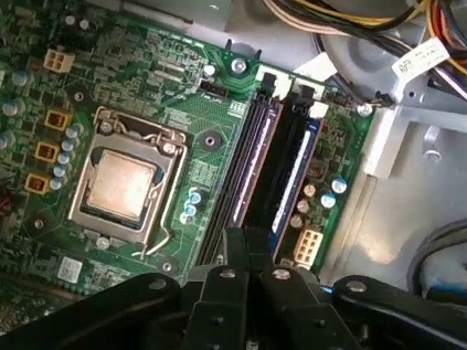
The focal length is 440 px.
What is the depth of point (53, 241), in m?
0.243
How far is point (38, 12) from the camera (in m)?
0.234
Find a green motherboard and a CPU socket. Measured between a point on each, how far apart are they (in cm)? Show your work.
Green motherboard: at (44, 84), depth ≈ 23.7 cm
CPU socket: at (135, 160), depth ≈ 23.5 cm
Offset across the image ≈ 6.4 cm
Depth offset = 23.7 - 23.5 = 0.2 cm
Straight-line distance = √(offset across the image² + depth offset²) = √(6.4² + 0.2²) = 6.4 cm
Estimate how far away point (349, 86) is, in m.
0.234
